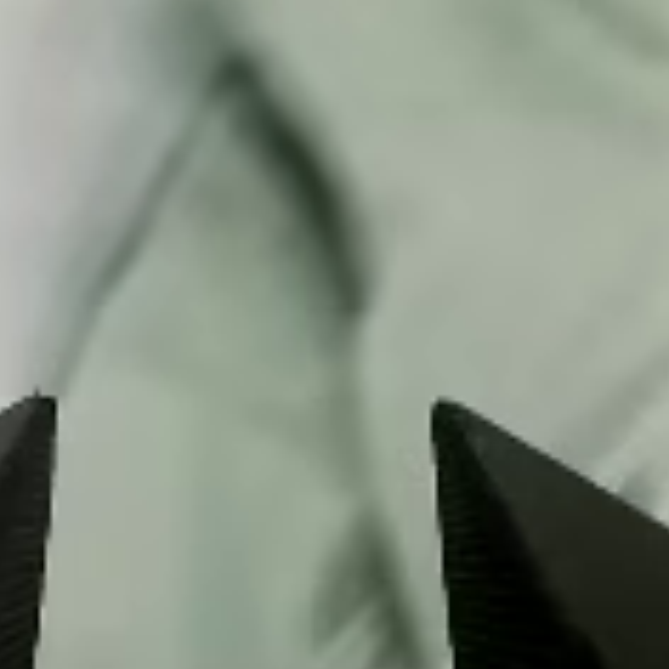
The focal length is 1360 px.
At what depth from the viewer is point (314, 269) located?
32.8cm

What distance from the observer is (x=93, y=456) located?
1.007 ft

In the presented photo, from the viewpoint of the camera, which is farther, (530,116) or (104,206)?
(530,116)

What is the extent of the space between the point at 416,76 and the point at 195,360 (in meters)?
0.087

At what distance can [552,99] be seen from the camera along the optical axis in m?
0.357

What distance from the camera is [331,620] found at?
0.372m

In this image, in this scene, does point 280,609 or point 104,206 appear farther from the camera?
point 280,609

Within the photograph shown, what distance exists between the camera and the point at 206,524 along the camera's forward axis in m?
0.334

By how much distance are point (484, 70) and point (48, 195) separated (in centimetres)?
12.1

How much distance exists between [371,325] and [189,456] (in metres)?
0.057

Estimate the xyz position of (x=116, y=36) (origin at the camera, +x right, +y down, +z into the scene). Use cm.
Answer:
(-4.5, -6.1, 27.6)

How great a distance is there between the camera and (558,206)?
372 mm

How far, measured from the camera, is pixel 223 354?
32.0 centimetres

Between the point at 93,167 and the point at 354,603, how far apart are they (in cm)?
15.3

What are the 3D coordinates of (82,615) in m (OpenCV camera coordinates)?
(-0.059, 0.065, 0.320)

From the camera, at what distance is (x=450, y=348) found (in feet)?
1.195

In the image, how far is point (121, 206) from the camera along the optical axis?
0.952 feet

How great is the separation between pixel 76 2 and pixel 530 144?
0.137m

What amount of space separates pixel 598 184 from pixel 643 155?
0.061 ft

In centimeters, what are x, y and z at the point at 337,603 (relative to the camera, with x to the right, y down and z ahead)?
(0.1, 7.2, 37.1)
